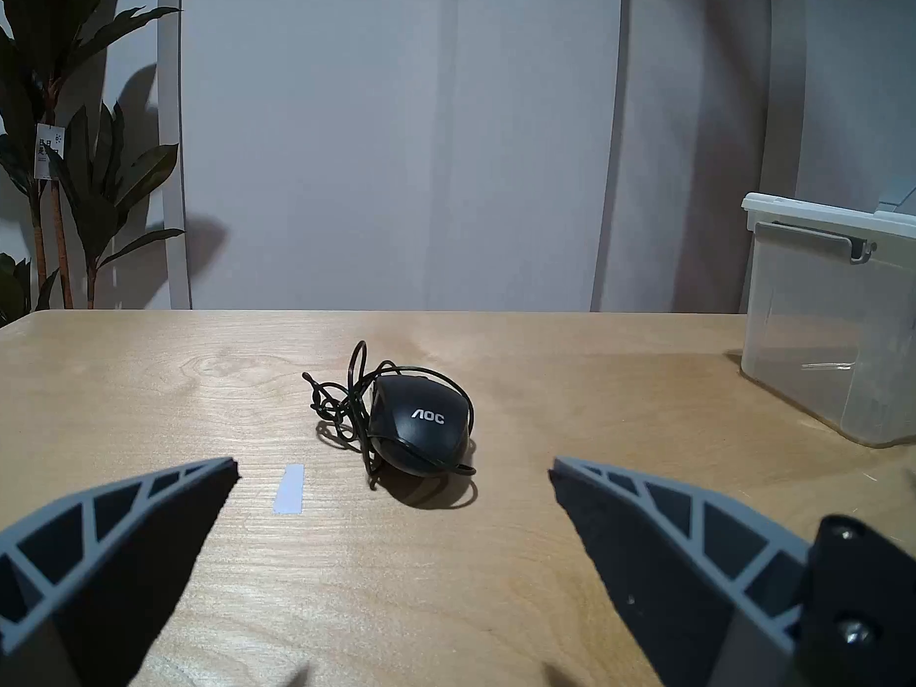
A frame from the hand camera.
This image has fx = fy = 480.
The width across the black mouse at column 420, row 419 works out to 5.3 cm.
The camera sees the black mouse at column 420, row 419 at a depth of 24.3 cm.
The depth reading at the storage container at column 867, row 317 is 28.9 cm.
